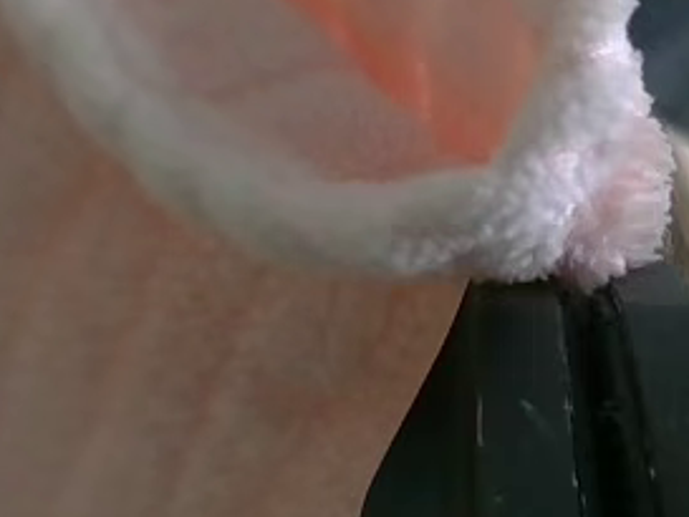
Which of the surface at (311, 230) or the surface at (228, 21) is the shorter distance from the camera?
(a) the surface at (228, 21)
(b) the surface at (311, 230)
b
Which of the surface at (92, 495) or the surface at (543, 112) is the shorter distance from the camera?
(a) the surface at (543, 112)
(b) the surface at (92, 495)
a
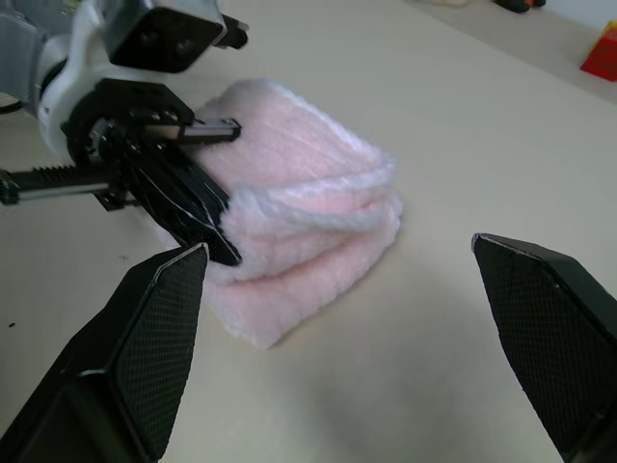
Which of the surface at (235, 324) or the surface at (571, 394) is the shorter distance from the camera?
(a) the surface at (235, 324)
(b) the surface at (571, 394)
b
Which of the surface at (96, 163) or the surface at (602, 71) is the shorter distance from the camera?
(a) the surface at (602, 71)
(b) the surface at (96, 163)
b
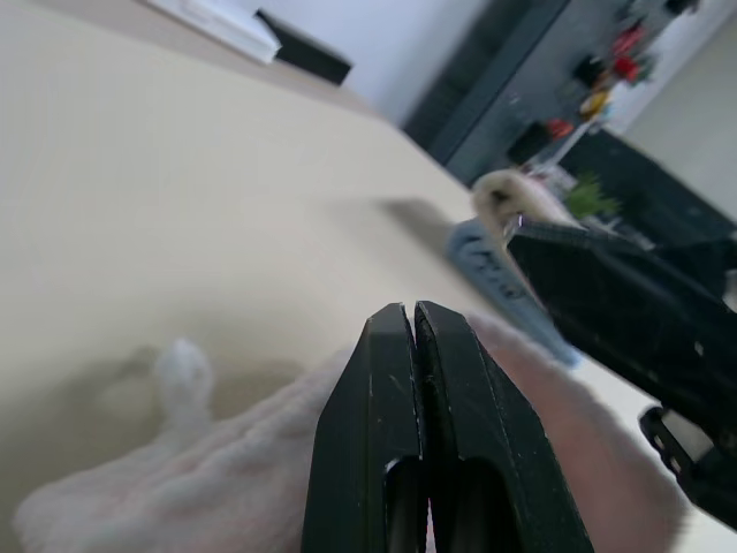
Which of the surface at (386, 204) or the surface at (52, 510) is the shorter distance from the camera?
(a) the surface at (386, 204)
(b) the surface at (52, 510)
b
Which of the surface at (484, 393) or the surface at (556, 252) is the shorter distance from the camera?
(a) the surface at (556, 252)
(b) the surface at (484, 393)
b
